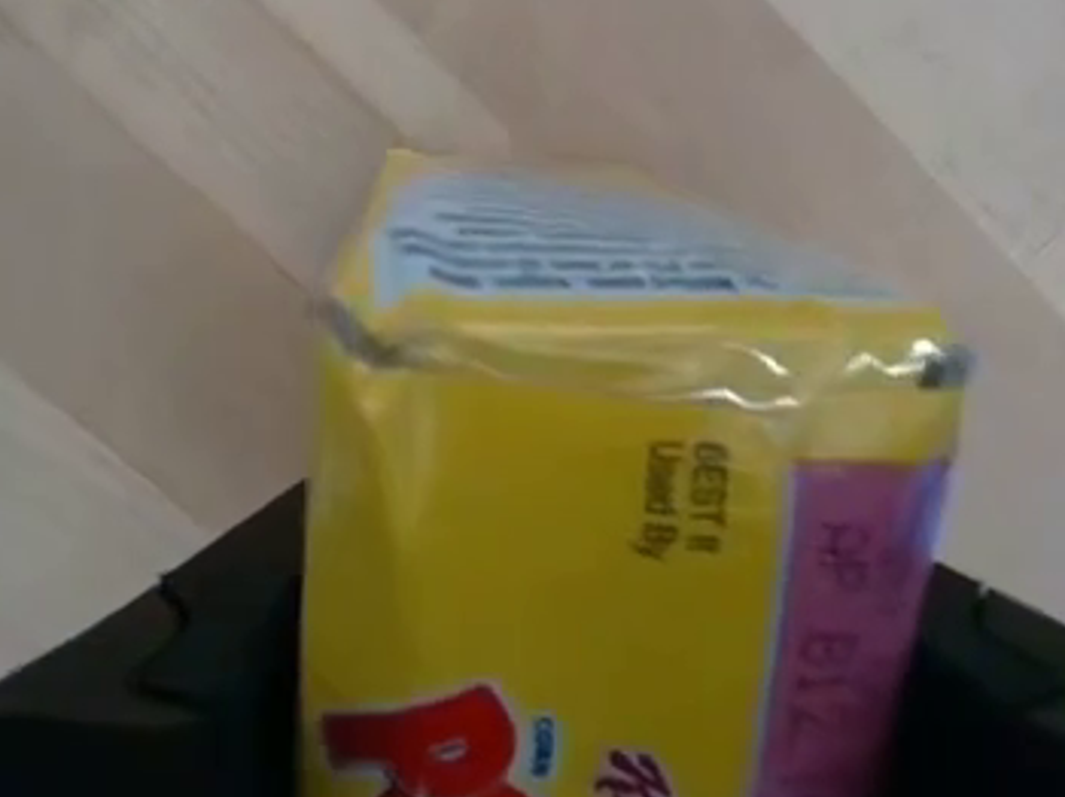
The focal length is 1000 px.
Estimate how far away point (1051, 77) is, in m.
0.179
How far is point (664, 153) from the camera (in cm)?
18.0
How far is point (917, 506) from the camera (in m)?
0.063
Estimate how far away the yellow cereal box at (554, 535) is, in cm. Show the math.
Real span ~ 4.1 cm
Endpoints: (312, 518), (928, 563)
Span in pixels = sqrt((928 - 312)**2 + (563 - 518)**2) = 618 px
Distance from the camera = focal length * real span / span in pixels = 1000 * 4.1 / 618 = 6.6 cm
